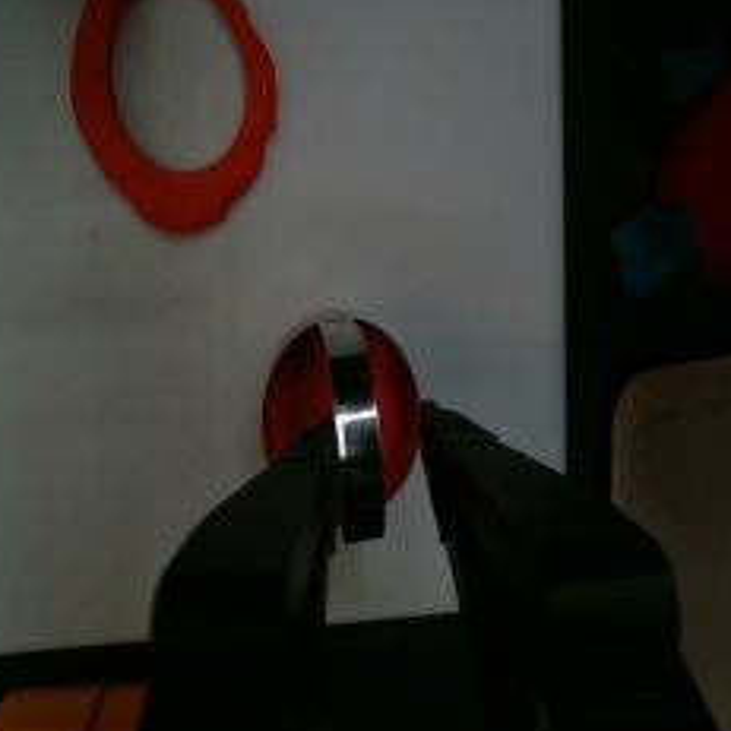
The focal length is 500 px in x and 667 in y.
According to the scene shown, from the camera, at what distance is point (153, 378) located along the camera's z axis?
19.1cm

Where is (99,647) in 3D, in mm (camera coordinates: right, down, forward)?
(-108, 86, 195)

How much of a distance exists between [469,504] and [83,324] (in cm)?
15.9

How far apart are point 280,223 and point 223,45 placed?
0.175 feet

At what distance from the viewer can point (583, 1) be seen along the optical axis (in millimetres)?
196

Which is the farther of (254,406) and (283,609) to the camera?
(254,406)

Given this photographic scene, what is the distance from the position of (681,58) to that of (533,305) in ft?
0.315

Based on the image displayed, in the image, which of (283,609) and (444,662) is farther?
(444,662)

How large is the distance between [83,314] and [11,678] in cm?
11.4

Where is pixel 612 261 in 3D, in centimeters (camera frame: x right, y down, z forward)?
(10.1, -3.2, 20.5)

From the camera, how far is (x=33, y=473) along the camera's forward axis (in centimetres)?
19.0

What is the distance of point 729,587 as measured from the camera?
0.707 ft

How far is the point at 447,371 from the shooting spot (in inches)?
7.85

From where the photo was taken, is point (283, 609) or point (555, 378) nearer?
point (283, 609)

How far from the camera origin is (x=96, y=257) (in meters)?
0.186

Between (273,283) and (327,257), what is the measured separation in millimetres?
22

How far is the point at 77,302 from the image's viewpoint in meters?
0.187

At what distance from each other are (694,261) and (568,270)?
0.045 m

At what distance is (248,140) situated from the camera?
18.5 cm

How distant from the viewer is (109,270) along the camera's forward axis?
18.7 cm

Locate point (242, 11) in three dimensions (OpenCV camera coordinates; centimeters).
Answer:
(-4.6, -9.8, 18.2)
